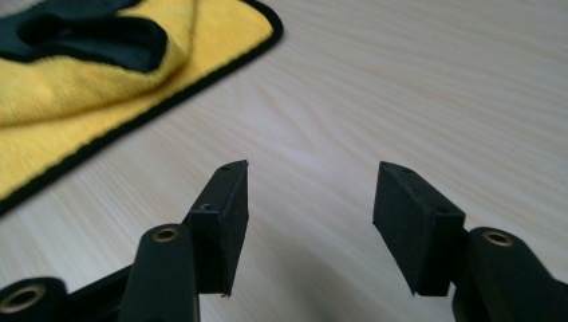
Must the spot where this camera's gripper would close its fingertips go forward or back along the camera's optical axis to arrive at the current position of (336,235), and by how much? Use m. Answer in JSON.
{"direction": "forward", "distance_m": 0.030}

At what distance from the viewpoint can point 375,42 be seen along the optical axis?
22.9 centimetres

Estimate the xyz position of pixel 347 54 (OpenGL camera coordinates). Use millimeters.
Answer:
(49, 81, -221)

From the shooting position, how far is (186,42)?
22.4 centimetres

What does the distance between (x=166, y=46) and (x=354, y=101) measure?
0.443ft

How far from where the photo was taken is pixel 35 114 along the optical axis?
182mm

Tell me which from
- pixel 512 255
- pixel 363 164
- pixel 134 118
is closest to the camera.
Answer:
pixel 512 255

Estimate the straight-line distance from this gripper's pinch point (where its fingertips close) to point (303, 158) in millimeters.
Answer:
57

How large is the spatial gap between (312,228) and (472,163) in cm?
10.0

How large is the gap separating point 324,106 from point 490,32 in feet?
0.519

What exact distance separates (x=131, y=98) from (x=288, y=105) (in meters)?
0.106

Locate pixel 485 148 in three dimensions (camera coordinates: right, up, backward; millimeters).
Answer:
(119, 7, -170)

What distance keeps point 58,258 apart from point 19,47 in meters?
0.180

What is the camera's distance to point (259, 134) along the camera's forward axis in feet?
0.589

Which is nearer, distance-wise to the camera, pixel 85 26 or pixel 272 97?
pixel 272 97

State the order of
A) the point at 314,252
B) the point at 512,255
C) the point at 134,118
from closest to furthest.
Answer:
1. the point at 512,255
2. the point at 314,252
3. the point at 134,118

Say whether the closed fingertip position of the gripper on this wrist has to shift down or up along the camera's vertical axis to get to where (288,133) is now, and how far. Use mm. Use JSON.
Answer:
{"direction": "up", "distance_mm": 23}

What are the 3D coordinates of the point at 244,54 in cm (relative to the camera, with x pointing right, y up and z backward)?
(-3.0, 8.2, -22.3)

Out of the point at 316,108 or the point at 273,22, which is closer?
the point at 316,108

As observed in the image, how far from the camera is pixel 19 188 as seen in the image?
0.160 meters

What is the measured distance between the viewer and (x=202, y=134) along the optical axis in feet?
0.594

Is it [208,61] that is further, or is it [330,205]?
[208,61]

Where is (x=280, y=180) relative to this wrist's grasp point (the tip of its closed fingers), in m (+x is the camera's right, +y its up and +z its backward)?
(-0.010, -0.004, -0.048)

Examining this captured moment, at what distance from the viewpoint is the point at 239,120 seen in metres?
0.187

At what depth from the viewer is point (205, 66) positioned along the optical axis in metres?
0.214

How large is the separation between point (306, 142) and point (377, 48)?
0.107m

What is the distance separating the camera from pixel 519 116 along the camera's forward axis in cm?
18.2
